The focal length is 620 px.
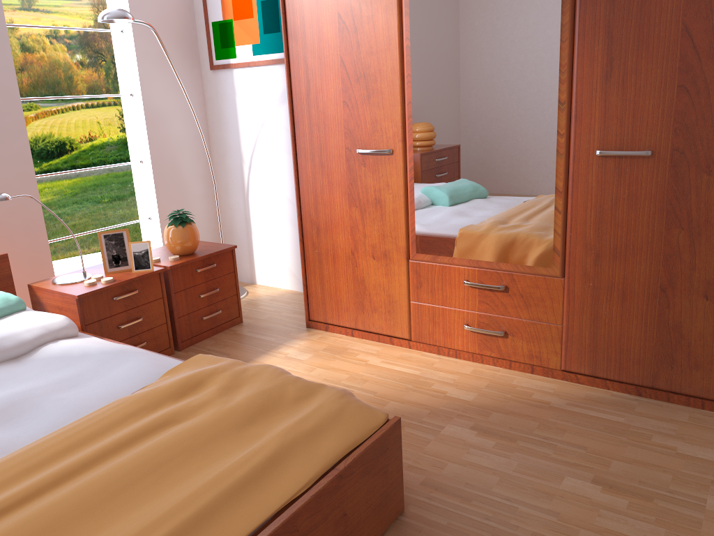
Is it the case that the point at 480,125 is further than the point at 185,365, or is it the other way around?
the point at 480,125

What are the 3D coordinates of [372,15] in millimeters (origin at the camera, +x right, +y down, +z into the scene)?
(64, -1036, 2540)

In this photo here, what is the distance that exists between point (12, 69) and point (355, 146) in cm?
165

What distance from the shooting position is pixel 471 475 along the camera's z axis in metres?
1.91

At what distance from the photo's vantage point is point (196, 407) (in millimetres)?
1706

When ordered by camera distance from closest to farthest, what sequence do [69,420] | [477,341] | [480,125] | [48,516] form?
[48,516]
[69,420]
[480,125]
[477,341]

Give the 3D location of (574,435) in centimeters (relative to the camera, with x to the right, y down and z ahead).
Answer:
(74, 57, 209)

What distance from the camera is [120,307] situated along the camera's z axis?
2.68 metres

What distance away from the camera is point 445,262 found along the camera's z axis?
2.65m

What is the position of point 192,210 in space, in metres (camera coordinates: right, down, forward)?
(-1.03, -0.36, 3.85)

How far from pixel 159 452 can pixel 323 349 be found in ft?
4.77

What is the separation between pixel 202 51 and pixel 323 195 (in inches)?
58.5

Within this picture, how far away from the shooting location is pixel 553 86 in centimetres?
221

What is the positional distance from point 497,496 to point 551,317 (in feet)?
2.86

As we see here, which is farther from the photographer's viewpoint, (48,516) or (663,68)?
(663,68)

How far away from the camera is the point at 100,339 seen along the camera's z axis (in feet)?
7.73

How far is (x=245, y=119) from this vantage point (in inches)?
145

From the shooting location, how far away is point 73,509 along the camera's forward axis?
131cm

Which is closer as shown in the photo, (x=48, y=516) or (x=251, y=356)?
(x=48, y=516)

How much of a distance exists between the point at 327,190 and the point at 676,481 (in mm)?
1822

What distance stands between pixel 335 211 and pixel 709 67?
159 centimetres

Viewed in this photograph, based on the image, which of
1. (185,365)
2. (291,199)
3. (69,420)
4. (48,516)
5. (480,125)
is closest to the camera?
(48,516)

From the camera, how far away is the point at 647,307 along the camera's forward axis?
2.23 metres
